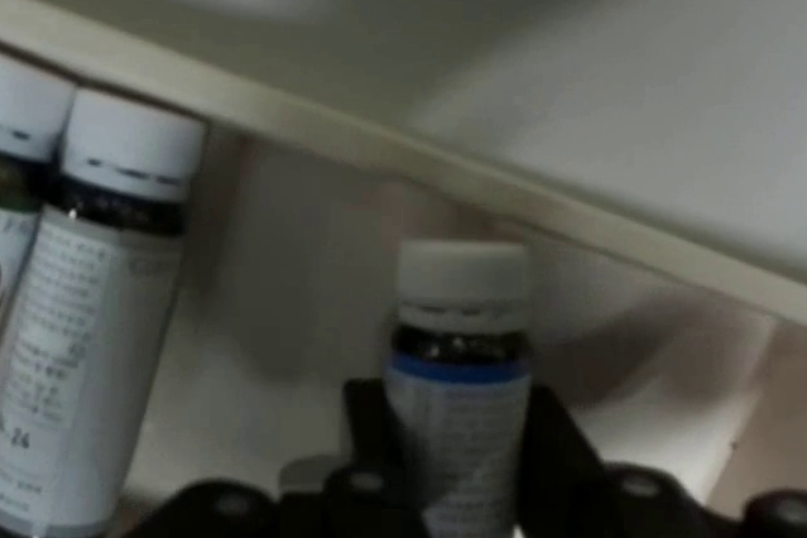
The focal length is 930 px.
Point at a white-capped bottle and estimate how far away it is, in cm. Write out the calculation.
Pixel: (92, 307)
Endpoints: (14, 309), (161, 347)
Apparent size = sqrt((161 - 14)^2 + (347 - 309)^2) = 152 px
Physical size: about 2.5 cm
Depth = focal length * physical size / apparent size = 930 * 2.5 / 152 = 15.3 cm
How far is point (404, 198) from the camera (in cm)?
16.6
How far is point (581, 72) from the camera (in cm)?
16.3
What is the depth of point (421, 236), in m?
0.17
